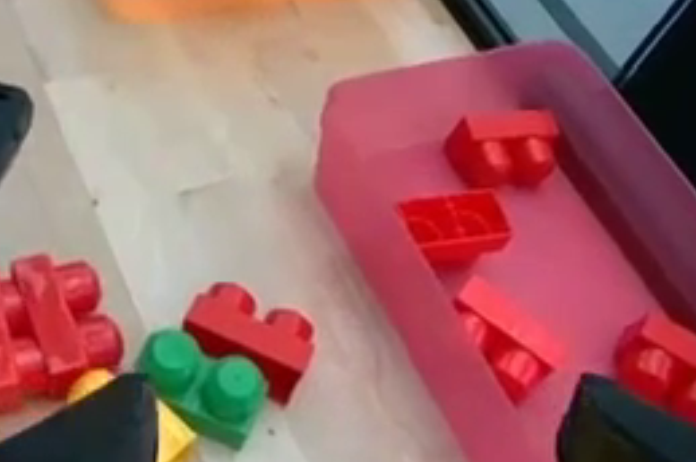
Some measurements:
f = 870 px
<question>Looking at the green block @ (x=210, y=388), how wide is it? Write numbers in words.</question>
<answer>Three centimetres</answer>
<question>Whats the length of the green block @ (x=210, y=388)
Write numbers in words.</question>
<answer>Six centimetres</answer>
